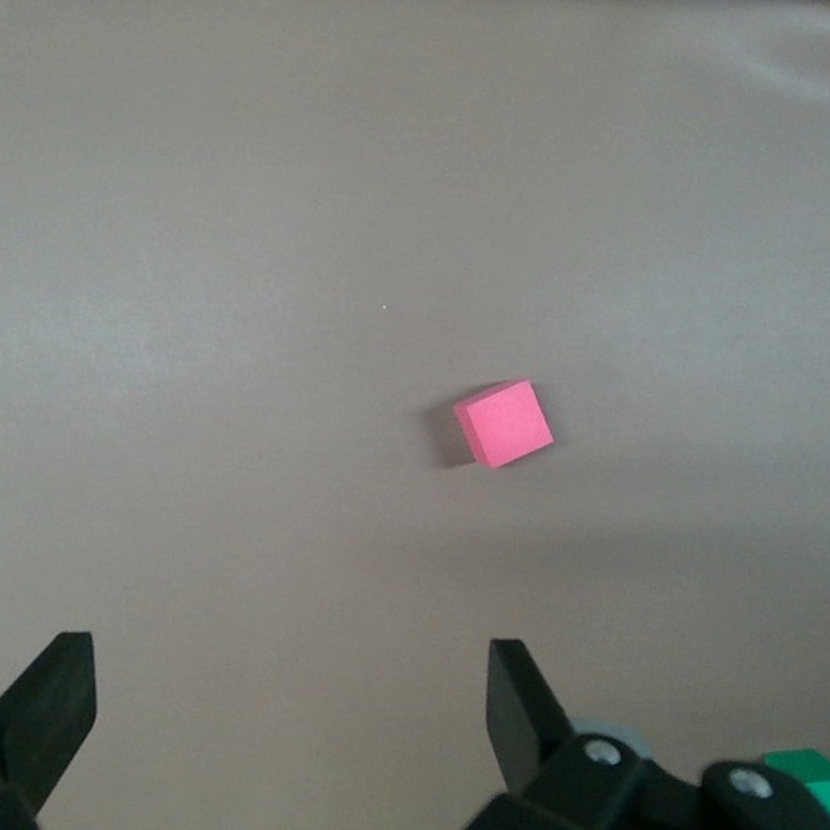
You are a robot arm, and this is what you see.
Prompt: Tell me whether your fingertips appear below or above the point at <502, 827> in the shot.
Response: Above

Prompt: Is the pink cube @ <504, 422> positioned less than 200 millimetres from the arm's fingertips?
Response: No

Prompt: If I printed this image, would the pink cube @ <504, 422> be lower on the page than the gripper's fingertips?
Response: No

